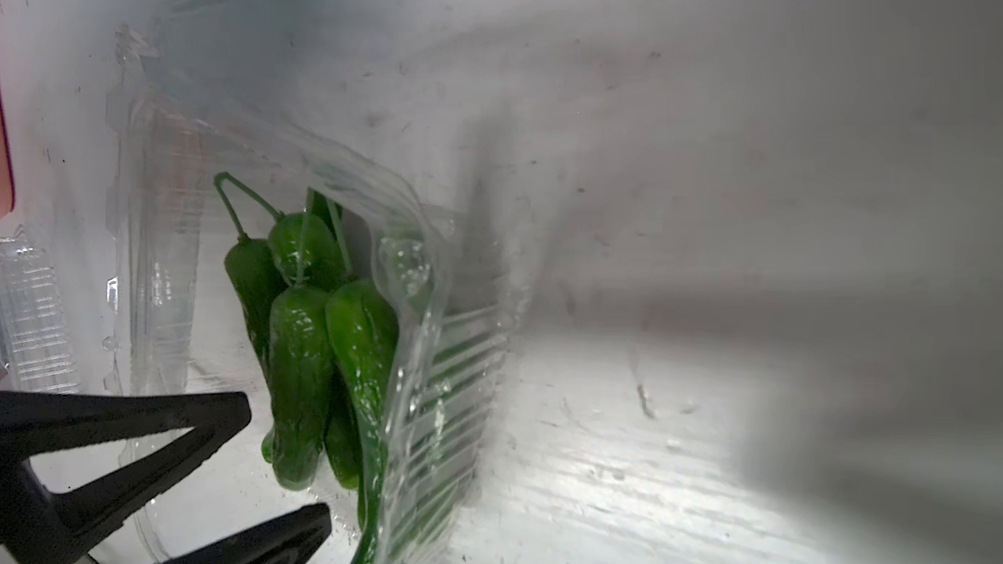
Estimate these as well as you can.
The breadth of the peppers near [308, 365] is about 0.020 metres.
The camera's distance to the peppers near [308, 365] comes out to 0.144 metres.
